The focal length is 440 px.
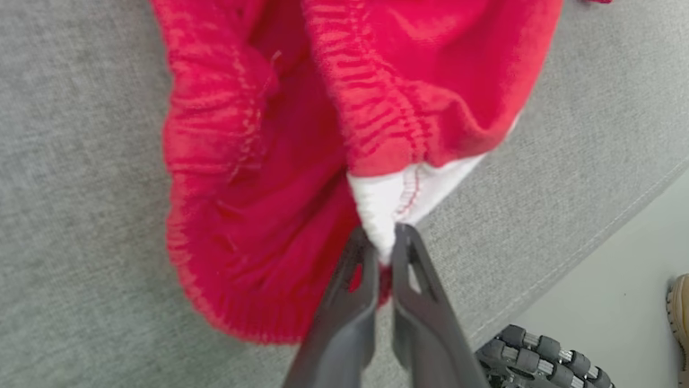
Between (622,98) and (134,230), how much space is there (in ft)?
0.854

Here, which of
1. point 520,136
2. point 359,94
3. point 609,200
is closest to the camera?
point 359,94

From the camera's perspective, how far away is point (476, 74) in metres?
0.099

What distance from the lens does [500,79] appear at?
3.79 inches

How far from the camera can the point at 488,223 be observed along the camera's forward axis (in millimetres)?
172

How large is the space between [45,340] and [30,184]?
0.033 m

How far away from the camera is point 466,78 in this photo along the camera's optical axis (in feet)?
0.325

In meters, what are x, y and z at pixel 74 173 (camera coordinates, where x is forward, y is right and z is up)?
(0.100, -0.060, 0.004)

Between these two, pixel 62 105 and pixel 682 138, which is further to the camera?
pixel 682 138

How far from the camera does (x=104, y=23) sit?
107mm

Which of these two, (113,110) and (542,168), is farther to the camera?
(542,168)

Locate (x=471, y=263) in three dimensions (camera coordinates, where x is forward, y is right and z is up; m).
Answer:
(0.166, 0.049, -0.027)

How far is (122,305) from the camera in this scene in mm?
102

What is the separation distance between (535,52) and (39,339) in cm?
12.6

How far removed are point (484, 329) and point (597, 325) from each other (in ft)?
2.186

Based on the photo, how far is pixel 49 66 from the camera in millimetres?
100

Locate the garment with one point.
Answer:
(335, 84)

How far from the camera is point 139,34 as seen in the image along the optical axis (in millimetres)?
111
